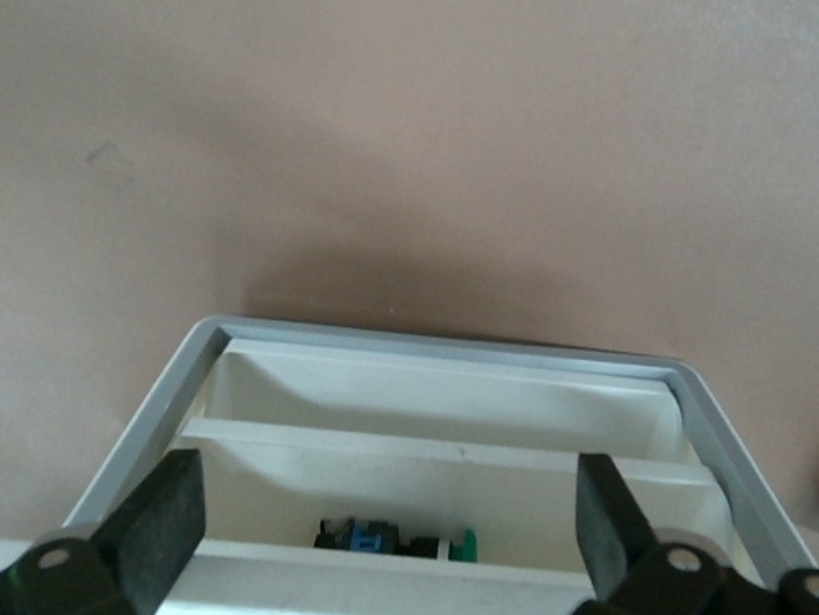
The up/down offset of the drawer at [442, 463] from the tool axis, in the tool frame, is 1.8in down.
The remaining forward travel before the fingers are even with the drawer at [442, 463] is 4.8in.
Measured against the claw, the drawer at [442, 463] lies right.
